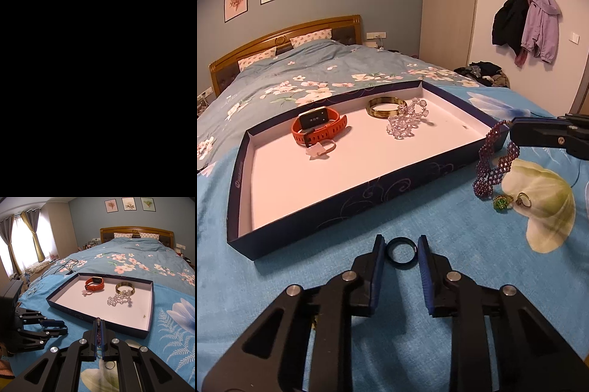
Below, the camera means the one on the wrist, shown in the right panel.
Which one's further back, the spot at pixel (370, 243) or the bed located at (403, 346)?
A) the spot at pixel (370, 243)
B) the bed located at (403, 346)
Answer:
A)
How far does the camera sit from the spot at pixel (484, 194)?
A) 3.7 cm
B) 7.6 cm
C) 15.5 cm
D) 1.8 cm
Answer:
C)
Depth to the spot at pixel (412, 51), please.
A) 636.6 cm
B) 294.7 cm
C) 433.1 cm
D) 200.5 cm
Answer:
D)
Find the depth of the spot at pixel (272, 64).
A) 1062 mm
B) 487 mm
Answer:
A)
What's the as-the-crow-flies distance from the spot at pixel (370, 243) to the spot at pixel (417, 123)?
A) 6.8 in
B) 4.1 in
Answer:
A)
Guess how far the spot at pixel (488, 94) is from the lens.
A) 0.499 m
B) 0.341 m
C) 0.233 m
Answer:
B)
